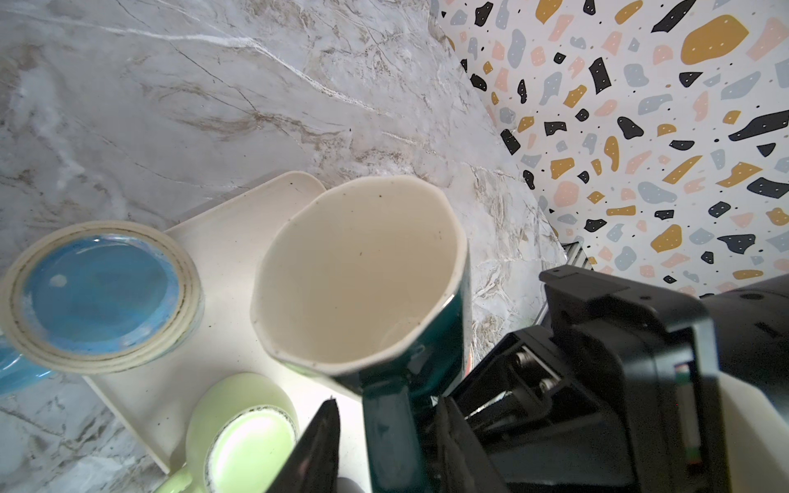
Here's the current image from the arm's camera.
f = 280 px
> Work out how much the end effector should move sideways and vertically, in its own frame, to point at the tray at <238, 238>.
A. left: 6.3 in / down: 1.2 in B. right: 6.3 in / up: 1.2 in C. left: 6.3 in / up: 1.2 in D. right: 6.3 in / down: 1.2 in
A. left: 6.3 in / down: 1.2 in
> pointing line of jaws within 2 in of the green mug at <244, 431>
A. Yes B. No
B. No
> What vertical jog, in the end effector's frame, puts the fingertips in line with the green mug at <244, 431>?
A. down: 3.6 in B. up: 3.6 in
A. down: 3.6 in
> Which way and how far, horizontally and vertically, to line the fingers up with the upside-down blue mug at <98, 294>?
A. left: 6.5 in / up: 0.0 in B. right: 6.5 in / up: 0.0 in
A. left: 6.5 in / up: 0.0 in
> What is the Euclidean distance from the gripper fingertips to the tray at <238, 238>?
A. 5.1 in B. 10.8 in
B. 10.8 in
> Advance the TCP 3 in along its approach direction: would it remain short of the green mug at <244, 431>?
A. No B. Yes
A. No
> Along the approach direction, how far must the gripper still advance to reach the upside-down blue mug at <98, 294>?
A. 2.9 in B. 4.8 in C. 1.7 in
A. 2.9 in
